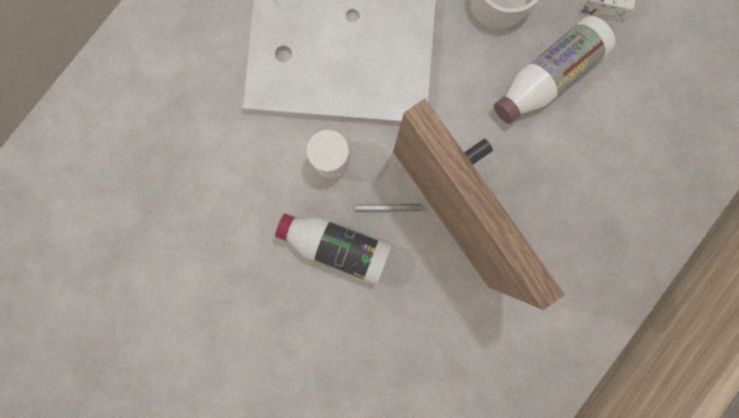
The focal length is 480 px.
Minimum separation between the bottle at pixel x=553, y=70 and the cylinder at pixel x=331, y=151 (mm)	176
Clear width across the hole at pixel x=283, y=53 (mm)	20
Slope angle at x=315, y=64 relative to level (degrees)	0
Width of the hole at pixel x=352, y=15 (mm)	17
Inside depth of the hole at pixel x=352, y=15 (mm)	9
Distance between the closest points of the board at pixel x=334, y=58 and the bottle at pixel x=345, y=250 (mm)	119
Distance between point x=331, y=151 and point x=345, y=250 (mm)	107
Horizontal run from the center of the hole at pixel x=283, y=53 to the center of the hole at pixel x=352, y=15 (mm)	93
